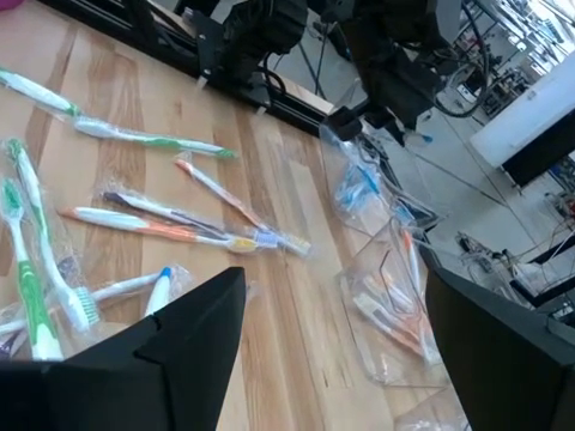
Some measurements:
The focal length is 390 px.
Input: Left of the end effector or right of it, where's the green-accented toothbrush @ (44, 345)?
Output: left
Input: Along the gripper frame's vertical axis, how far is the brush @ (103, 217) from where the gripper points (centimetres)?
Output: down: 6 centimetres
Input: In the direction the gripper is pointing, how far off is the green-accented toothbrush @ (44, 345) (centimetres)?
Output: 9 centimetres
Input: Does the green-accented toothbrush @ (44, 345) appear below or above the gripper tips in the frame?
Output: below
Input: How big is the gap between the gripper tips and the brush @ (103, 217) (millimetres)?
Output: 279 millimetres
